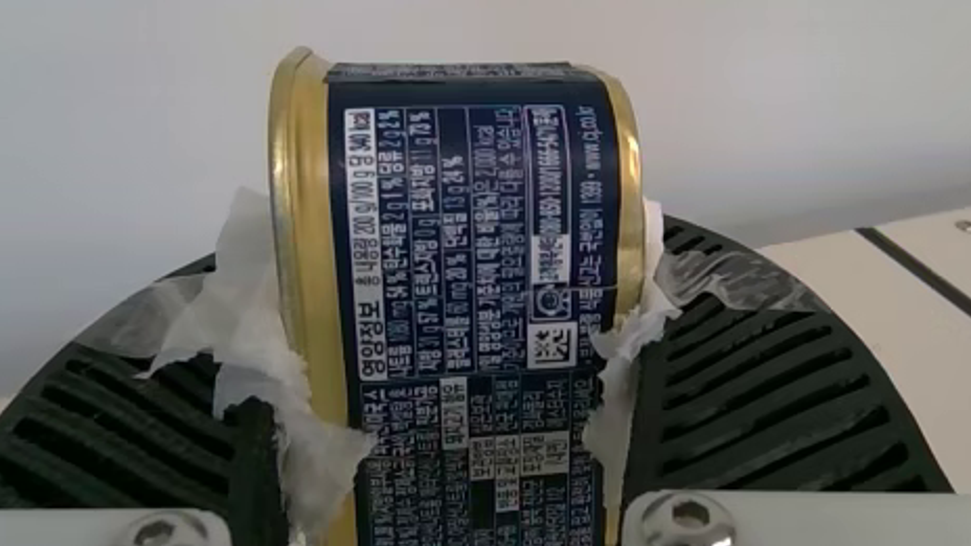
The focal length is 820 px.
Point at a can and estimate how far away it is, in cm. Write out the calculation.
Location: (478, 350)
Opposite edges: (300, 357), (613, 327)
Apparent size = sqrt((613 - 300)^2 + (357 - 327)^2) = 314 px
Real size ≈ 4.0 cm
Distance from the camera = focal length * real size / apparent size = 820 * 4.0 / 314 = 10.4 cm
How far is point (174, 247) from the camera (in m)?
0.434
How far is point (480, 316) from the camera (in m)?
0.104
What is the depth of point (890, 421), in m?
0.087
